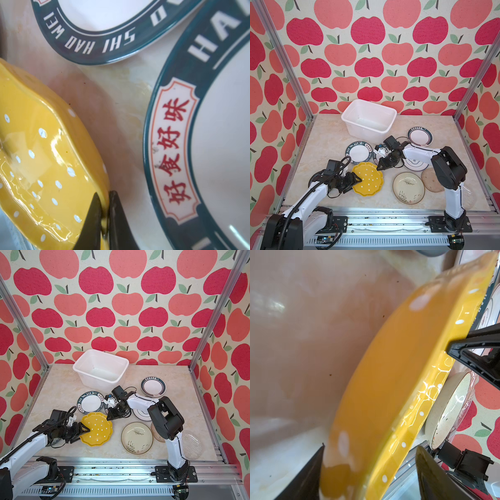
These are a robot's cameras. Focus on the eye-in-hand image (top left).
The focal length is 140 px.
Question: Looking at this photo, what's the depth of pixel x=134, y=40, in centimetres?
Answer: Depth: 8.5 centimetres.

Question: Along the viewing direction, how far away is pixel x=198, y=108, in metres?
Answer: I'd say 0.083 metres.

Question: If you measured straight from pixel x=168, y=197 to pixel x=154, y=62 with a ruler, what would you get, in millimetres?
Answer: The distance is about 81 millimetres.

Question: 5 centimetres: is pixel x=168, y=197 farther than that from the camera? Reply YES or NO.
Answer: YES

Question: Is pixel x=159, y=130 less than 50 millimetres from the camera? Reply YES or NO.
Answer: NO

